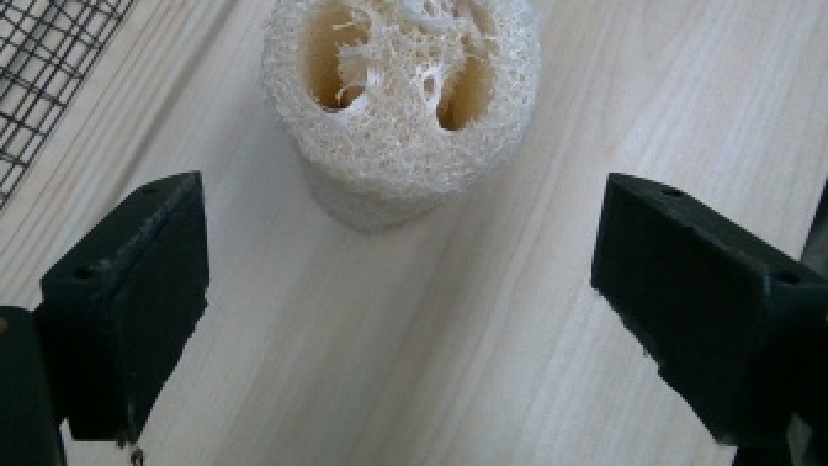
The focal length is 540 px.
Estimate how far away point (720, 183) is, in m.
0.182
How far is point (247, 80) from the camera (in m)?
0.201
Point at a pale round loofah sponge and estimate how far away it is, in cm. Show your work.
Location: (402, 38)
Edges: (284, 124), (531, 6)
Size in pixels = √((531 - 284)² + (124 - 6)²) = 274 px
Actual size ≈ 5.8 cm
Depth = focal length · actual size / size in pixels = 540 · 5.8 / 274 = 11.4 cm
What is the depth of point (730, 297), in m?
0.069
